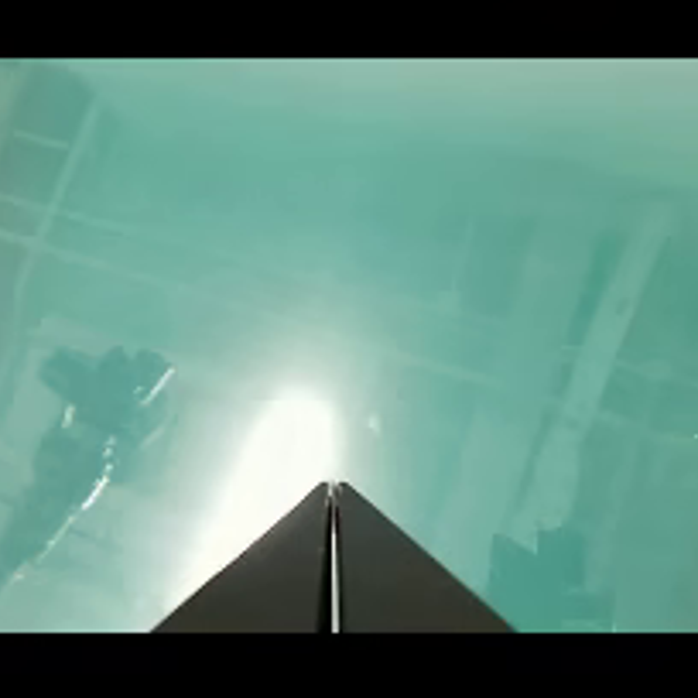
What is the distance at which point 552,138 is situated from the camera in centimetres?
40.3

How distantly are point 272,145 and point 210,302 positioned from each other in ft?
0.308

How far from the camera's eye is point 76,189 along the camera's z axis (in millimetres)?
454

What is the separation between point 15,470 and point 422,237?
248mm

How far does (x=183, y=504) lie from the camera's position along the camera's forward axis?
15.49 inches

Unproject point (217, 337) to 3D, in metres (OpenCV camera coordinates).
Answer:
(-0.070, -0.006, 0.414)

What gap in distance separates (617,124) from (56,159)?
12.23 inches

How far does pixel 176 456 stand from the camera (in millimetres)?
400

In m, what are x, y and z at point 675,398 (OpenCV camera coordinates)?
(0.147, 0.023, 0.366)

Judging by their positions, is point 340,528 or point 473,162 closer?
point 340,528

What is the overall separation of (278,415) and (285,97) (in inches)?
7.04

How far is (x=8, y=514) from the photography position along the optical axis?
1.321 feet

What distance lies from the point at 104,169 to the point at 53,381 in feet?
0.424

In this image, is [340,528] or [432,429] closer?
[340,528]

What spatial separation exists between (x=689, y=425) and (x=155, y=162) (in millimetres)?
310

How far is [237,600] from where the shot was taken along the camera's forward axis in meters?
0.109

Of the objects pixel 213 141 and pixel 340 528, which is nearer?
pixel 340 528

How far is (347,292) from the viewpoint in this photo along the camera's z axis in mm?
405

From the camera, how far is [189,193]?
43.7 cm

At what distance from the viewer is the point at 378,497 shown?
0.378 meters

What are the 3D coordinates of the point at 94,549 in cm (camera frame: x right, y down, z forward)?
(-13.5, 10.6, 40.4)
